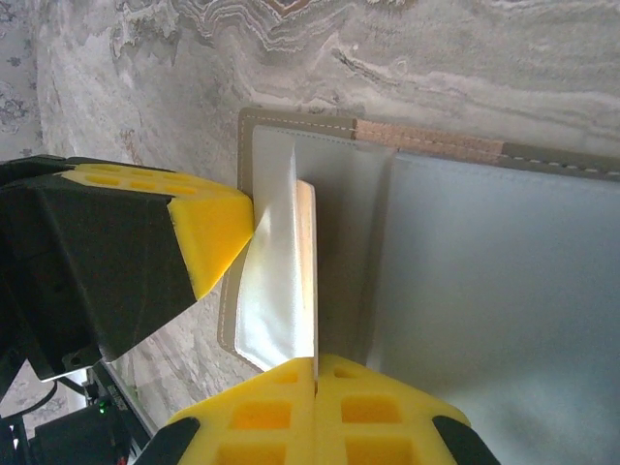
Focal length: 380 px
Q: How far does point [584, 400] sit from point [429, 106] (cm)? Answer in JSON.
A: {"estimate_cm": 7.2}
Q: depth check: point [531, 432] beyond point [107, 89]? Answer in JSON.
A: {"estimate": false}
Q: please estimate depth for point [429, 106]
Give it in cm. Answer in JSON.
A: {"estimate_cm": 9.2}
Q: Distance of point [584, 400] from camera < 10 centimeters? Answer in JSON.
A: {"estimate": true}
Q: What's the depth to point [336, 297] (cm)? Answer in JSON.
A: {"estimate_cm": 12.1}
